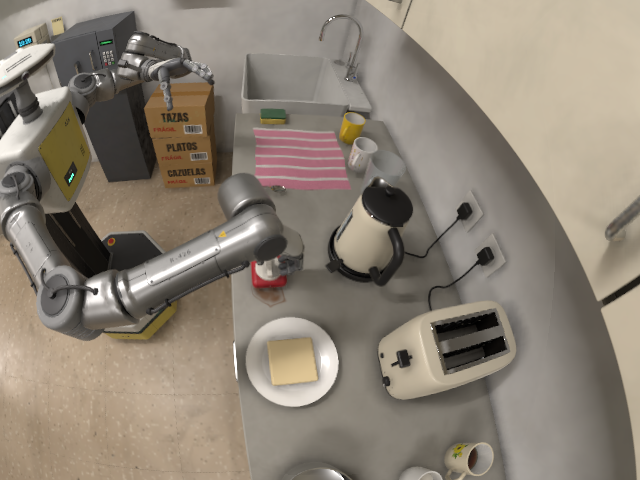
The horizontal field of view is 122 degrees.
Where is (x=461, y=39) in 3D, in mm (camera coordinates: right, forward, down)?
(178, 289, -253)

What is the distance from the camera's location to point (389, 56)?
1089 mm

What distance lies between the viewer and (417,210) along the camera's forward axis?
942 millimetres

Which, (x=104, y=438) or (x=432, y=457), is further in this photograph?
(x=104, y=438)

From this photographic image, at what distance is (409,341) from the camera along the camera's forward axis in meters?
0.523

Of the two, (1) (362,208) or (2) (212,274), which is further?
(1) (362,208)

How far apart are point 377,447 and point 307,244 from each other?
53.4 centimetres

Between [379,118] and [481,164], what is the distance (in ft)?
2.233

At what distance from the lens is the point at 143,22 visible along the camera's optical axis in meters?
1.172

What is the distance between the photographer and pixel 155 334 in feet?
4.462

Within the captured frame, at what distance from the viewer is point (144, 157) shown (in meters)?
1.728

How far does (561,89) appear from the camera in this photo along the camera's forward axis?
0.582 feet

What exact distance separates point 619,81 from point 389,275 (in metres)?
0.552

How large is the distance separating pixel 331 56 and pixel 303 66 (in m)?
0.221

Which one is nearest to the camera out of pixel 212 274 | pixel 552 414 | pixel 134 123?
pixel 212 274

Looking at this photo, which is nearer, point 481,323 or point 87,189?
point 481,323

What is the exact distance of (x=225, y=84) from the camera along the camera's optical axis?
5.509ft

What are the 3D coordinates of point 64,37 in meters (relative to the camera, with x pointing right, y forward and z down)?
(-1.299, 0.868, -1.030)

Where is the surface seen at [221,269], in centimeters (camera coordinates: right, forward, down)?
(-13.5, 39.3, 4.0)

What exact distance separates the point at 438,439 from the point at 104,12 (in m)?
2.353

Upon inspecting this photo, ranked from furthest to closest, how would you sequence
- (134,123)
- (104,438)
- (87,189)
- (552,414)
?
(87,189) > (134,123) > (104,438) > (552,414)

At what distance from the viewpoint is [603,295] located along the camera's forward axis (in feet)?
0.516

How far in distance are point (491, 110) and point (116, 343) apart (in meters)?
1.765
